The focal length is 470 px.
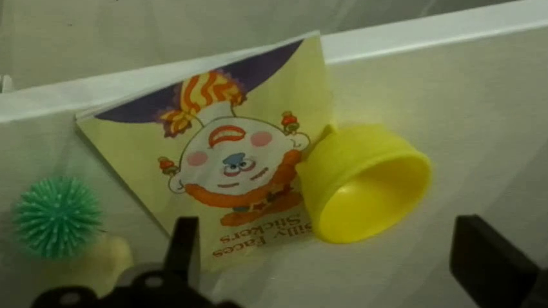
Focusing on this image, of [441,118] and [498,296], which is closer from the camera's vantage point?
[498,296]

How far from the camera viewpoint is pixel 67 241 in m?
0.202

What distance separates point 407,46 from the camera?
8.00 inches

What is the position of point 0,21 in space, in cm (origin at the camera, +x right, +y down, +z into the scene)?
(-26.4, -12.8, 44.4)

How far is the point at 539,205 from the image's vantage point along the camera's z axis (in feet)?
1.063

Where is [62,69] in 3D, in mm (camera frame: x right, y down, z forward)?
(-227, -91, 497)

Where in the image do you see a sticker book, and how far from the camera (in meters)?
[238, 160], 0.226 meters

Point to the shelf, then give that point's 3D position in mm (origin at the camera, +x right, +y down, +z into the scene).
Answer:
(521,127), at (129, -13, 259)

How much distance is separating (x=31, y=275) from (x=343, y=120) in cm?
19.4

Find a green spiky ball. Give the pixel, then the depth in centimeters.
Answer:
[58,216], 19.8 centimeters

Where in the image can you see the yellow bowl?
(357, 184)

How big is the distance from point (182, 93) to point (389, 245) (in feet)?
0.646

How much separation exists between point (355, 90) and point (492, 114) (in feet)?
0.263

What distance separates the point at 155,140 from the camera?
20.3 centimetres

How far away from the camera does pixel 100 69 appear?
0.507 meters

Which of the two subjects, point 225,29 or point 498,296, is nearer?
point 498,296

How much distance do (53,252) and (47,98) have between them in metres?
0.067

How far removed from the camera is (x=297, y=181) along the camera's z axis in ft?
0.812

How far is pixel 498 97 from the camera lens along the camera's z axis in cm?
23.6

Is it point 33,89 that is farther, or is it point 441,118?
point 441,118

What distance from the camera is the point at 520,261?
131 millimetres
